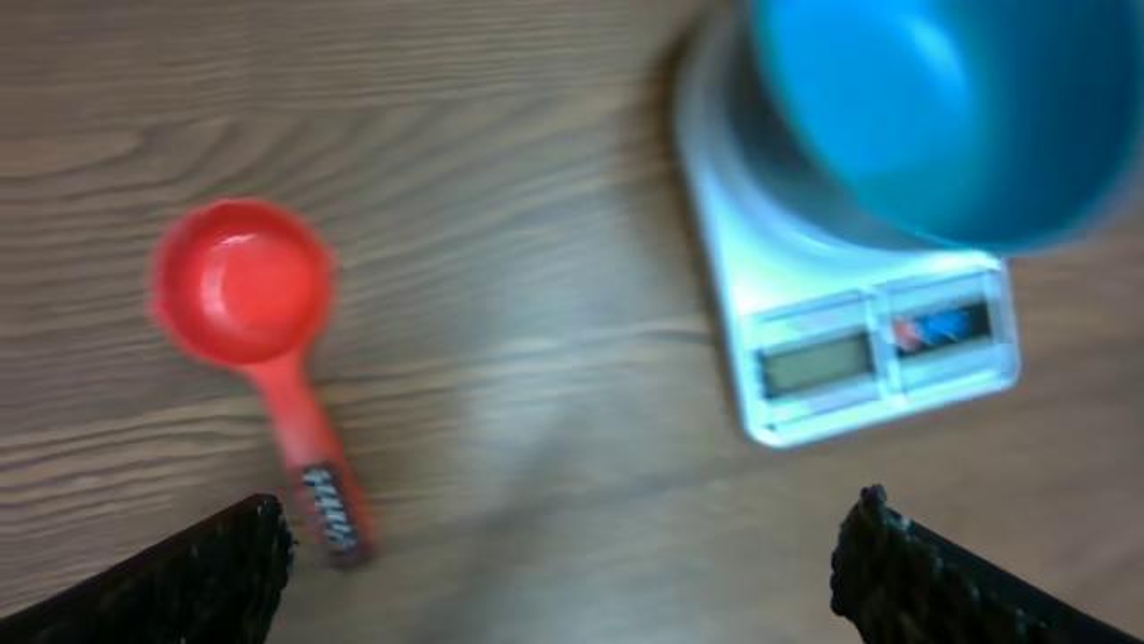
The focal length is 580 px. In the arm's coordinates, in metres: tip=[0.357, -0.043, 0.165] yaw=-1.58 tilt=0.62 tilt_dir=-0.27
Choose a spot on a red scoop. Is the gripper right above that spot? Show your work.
Red scoop: pixel (245, 294)
Spot straight below the gripper: (502, 450)
Offset right in the image: about -0.109 m
Offset up in the image: about 0.064 m
Image right, in the arm's axes = (cos(yaw), sin(yaw)) = (cos(-1.58), sin(-1.58)) = (-0.009, -1.000)
Image up, in the arm's axes = (-sin(yaw), cos(yaw)) = (1.000, -0.009)
Move = offset right * image right + offset up * image up = -0.109 * (-0.009, -1.000) + 0.064 * (1.000, -0.009) = (0.065, 0.108) m
Target = tip + move = (0.357, -0.043) + (0.065, 0.108) = (0.422, 0.065) m
Distance to move = sqrt(0.065^2 + 0.108^2) = 0.126 m
Lined up (within 0.02 m)? 0.126 >= 0.02, so no
